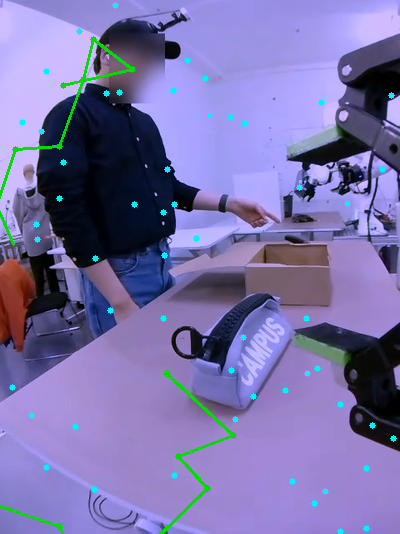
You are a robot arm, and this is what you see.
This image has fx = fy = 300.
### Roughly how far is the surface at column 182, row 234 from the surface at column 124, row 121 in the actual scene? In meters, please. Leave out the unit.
1.05

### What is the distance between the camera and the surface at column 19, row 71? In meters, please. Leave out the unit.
1.61

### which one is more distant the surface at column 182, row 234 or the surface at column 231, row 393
surface at column 182, row 234

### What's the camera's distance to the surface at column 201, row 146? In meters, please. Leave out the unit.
3.31

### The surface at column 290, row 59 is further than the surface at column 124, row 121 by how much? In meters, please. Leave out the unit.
1.97

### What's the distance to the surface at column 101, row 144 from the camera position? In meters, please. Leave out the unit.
0.70

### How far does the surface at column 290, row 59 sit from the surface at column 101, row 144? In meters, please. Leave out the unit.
3.07

